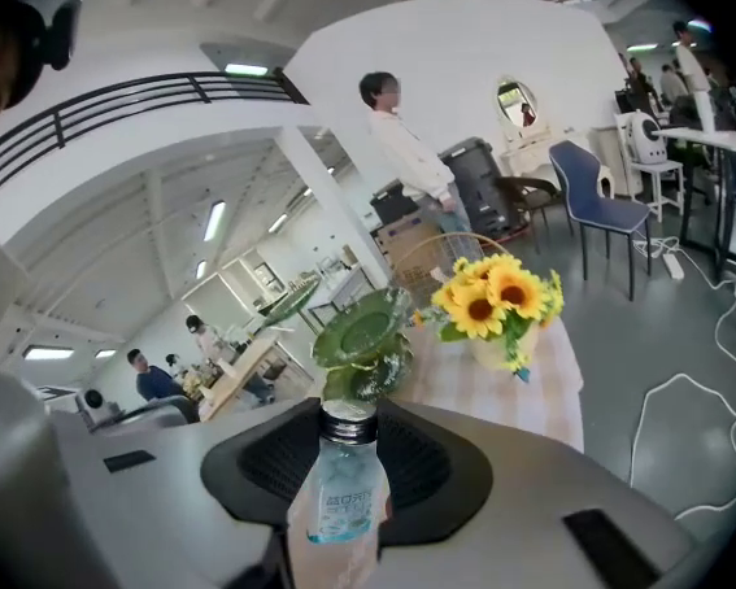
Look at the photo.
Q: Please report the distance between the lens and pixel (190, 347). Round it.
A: Approx. 424 centimeters
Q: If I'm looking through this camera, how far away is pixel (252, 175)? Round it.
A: Approx. 272 centimeters
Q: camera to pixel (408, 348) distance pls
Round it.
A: Approx. 41 centimeters
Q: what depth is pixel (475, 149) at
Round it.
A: Approx. 146 centimeters
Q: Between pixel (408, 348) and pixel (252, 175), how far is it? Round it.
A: Approx. 373 centimeters
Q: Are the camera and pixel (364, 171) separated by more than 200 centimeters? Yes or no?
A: Yes
